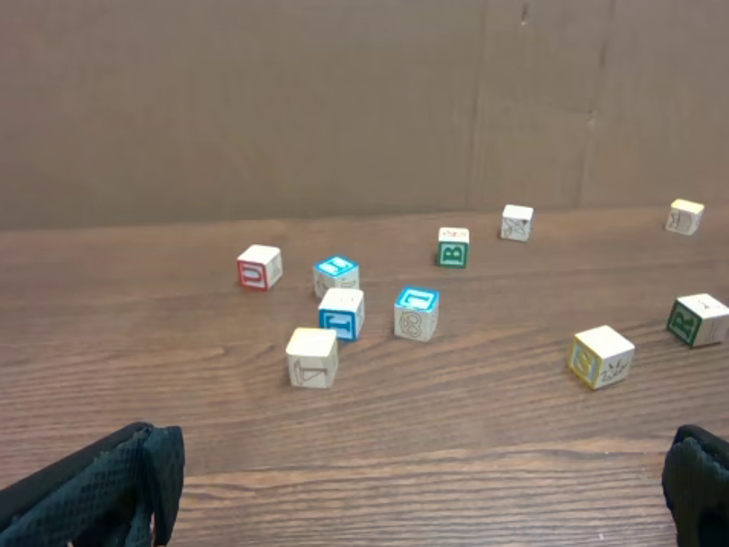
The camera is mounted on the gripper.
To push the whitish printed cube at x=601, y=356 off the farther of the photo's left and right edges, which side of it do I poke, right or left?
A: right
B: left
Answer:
A
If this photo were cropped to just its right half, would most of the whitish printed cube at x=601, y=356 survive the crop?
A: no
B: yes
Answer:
B
